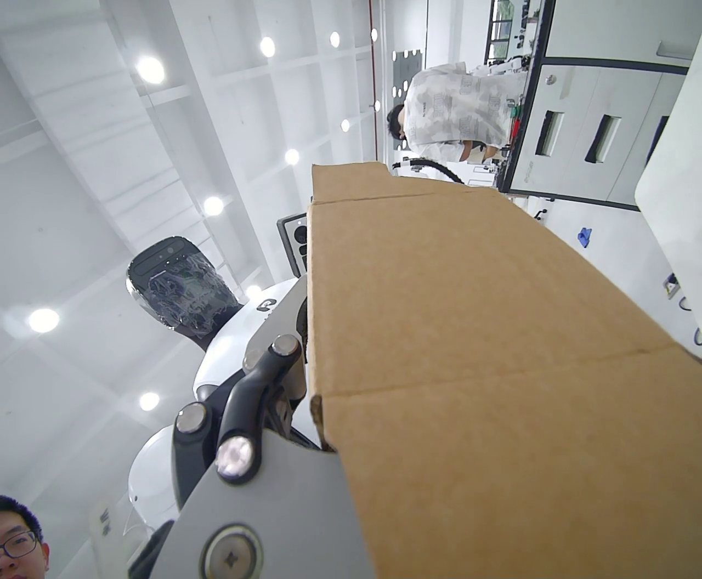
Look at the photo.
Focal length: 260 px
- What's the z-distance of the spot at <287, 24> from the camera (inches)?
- It's 178.7 inches away.
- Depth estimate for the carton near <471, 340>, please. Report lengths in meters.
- The camera is 0.069 meters from the carton near <471, 340>.
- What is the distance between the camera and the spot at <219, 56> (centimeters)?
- Roughly 388.0 centimeters.
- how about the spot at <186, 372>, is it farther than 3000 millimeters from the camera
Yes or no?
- yes
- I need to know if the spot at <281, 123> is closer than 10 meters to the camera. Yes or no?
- yes
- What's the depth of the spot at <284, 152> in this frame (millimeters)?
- Around 5013 millimeters.
